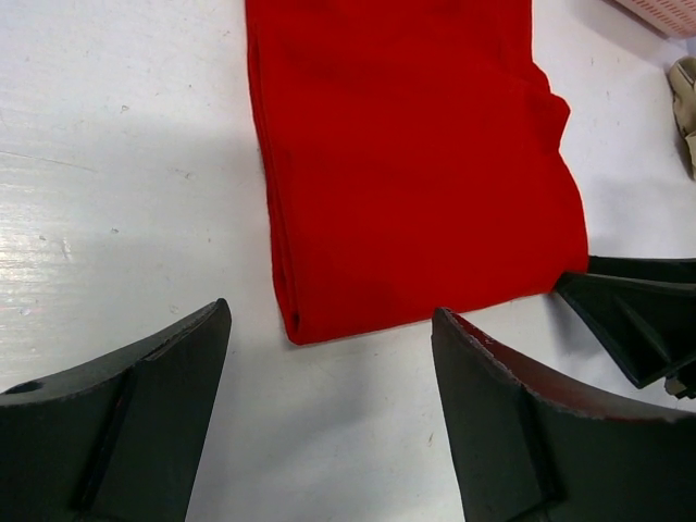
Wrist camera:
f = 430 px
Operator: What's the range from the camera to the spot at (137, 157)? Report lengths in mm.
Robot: Roughly 163 mm from the viewpoint.
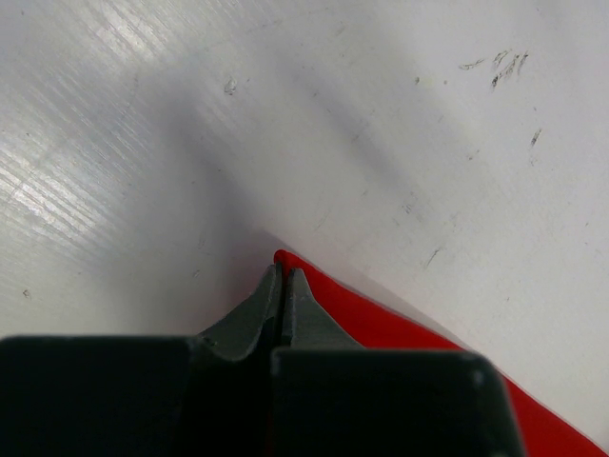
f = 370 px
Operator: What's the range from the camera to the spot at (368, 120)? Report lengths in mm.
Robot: Roughly 174 mm from the viewpoint.
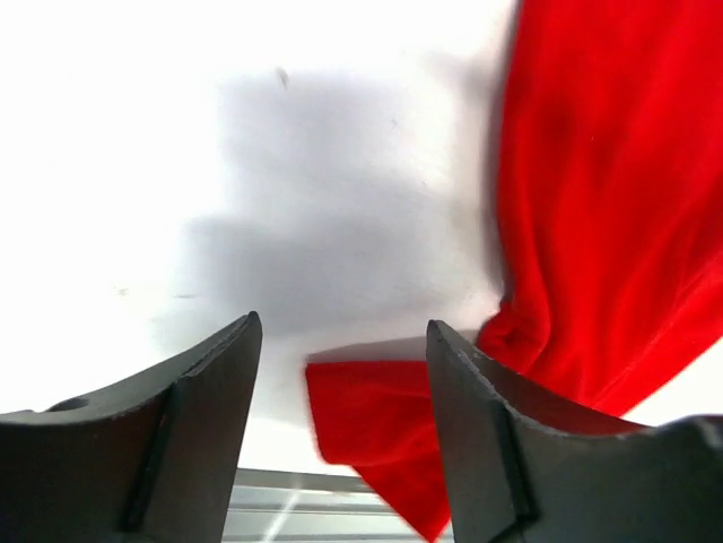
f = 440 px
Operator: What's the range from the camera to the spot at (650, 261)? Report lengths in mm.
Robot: Roughly 182 mm from the viewpoint.
